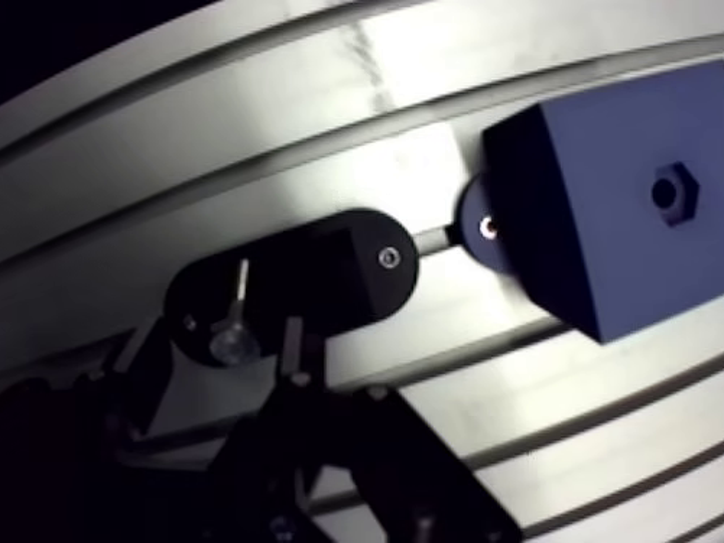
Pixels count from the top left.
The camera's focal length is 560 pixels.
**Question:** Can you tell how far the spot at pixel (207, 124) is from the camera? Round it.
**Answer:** 21 centimeters.

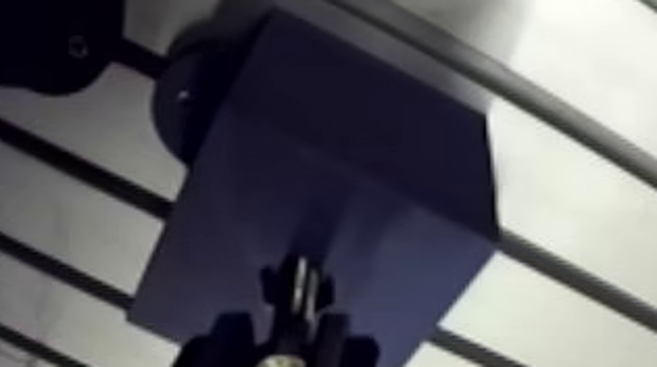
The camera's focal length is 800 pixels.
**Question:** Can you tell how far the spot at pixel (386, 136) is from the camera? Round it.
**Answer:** 21 centimeters.

